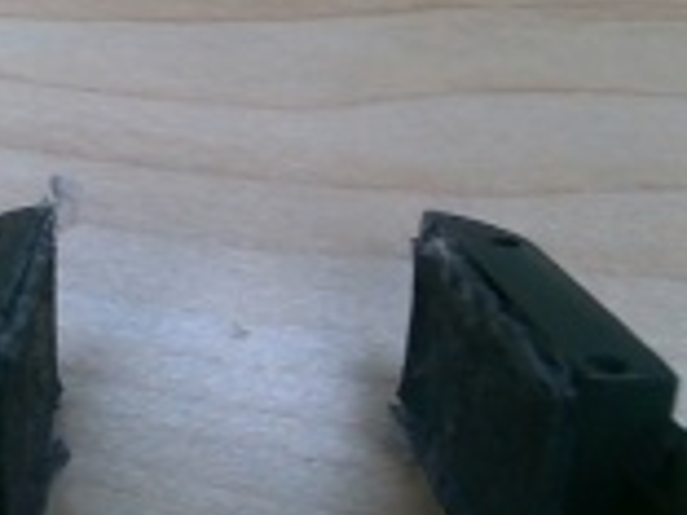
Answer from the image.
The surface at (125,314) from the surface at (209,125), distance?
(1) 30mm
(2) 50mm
(1)
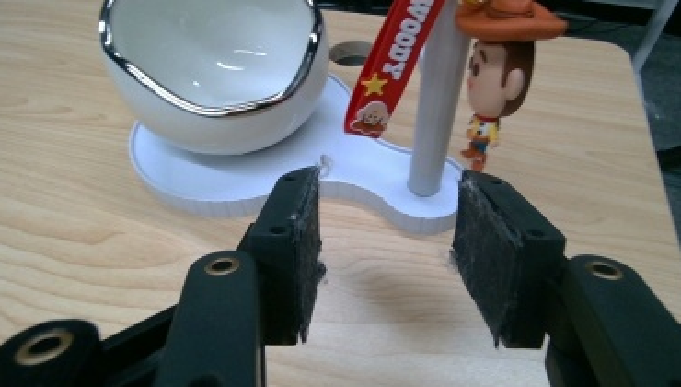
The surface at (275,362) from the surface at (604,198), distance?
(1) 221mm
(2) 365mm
(1)
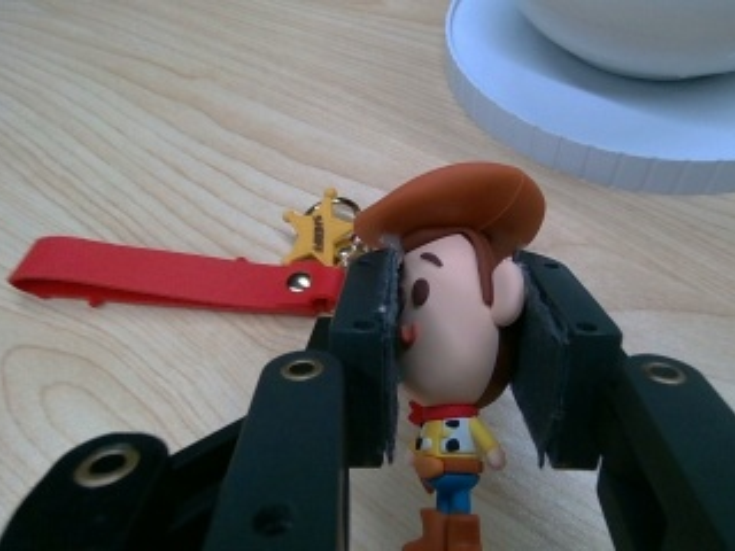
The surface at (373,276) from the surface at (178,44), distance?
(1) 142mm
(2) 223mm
(2)
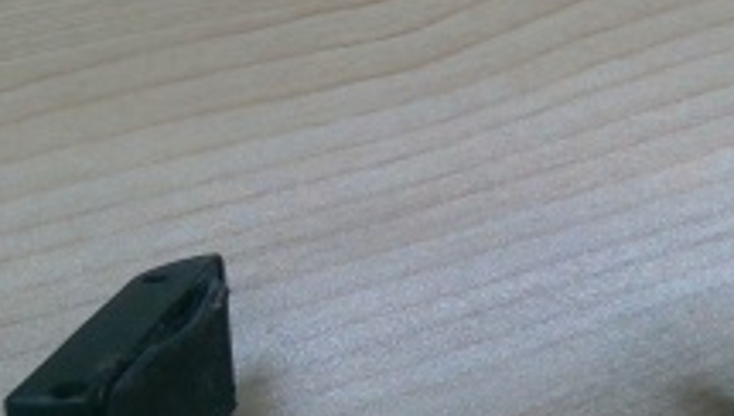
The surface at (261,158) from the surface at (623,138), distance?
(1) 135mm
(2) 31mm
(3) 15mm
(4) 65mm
(4)
